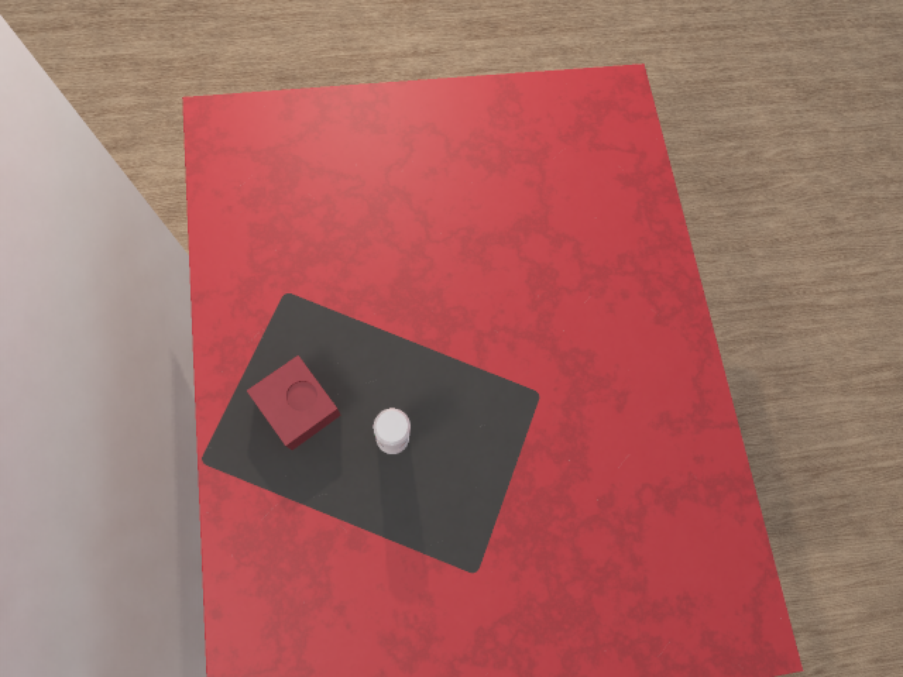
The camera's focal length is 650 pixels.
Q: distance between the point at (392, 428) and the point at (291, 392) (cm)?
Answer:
18.7 cm
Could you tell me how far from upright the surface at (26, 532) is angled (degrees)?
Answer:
0 deg
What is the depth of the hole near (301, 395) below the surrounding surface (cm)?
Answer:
0.6 cm
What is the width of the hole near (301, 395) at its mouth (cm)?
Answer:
4.7 cm
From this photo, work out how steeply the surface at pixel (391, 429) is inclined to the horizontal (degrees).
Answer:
0 deg
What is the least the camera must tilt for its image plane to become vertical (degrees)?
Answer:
73 deg
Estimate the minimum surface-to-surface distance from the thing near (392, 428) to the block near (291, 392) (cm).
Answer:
6.6 cm
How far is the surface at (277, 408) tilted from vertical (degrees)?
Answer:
90 deg
